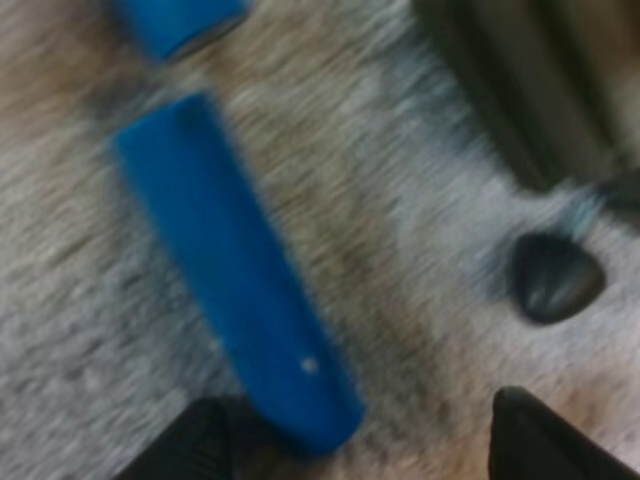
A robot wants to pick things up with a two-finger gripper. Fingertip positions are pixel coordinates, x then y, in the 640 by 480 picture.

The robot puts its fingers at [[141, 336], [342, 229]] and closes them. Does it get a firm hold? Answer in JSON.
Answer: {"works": true}

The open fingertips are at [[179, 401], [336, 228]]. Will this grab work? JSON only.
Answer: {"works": true}

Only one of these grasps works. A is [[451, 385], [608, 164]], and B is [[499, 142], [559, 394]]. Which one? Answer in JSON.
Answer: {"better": "B", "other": "blocked"}

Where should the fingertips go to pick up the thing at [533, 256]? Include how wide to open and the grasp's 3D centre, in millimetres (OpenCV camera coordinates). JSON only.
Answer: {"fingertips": [[537, 192], [544, 351]], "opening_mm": 34, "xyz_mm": [44, 5, 128]}

